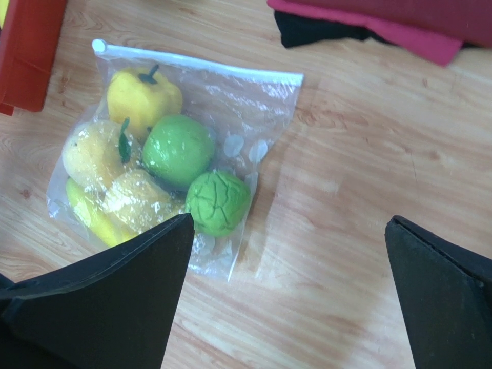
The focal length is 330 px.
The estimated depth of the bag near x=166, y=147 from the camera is 35 cm.
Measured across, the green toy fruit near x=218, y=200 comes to 6 cm.
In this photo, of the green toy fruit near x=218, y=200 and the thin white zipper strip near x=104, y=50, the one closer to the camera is the green toy fruit.
